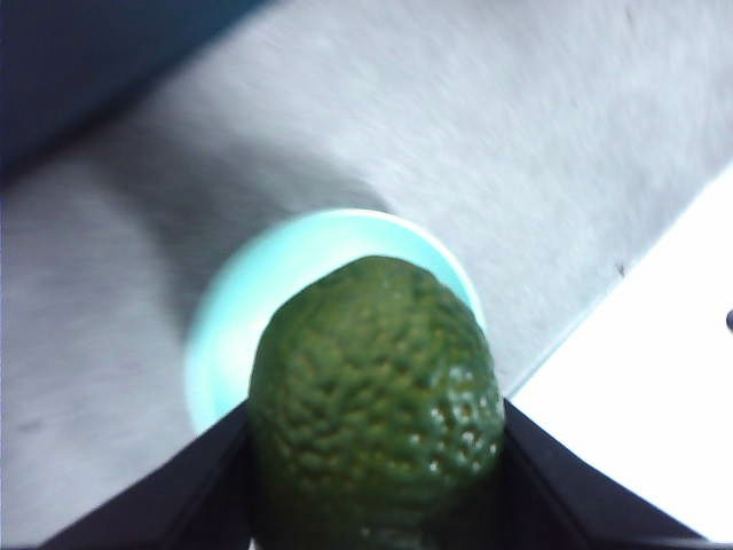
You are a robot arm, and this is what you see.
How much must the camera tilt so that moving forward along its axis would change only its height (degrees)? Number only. 18
